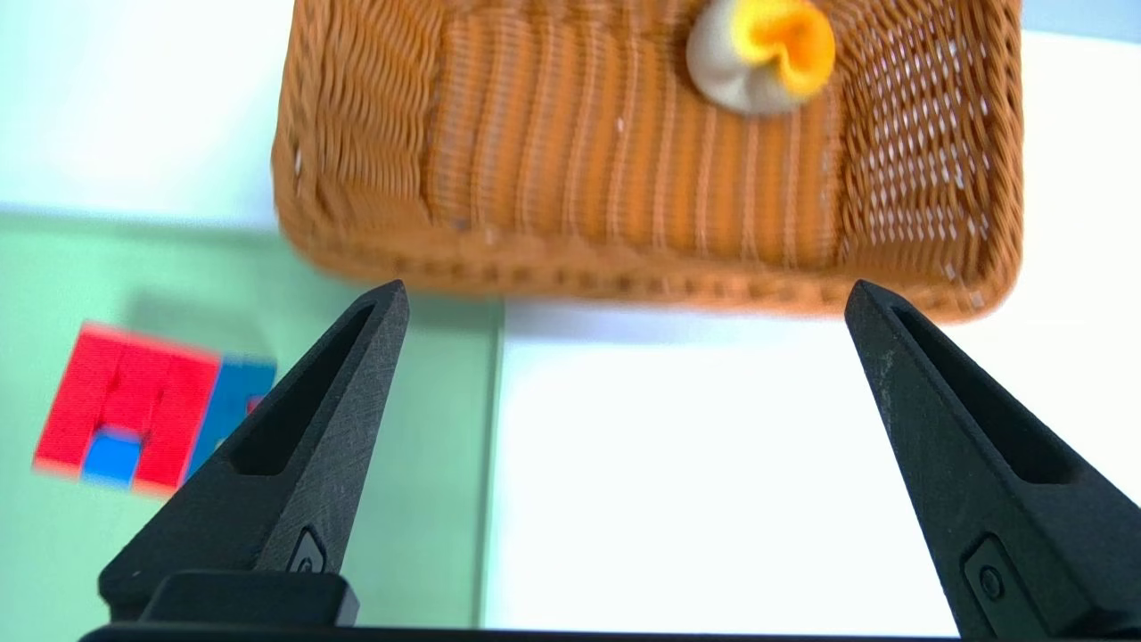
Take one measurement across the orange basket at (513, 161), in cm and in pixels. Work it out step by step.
Real size ≈ 29.5 cm
Opposite edges: (272, 160), (1021, 160)
Size in pixels = 1021 - 272 = 749 px
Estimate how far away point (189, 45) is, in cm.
30.6
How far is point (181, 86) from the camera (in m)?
0.302
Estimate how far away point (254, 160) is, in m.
0.299
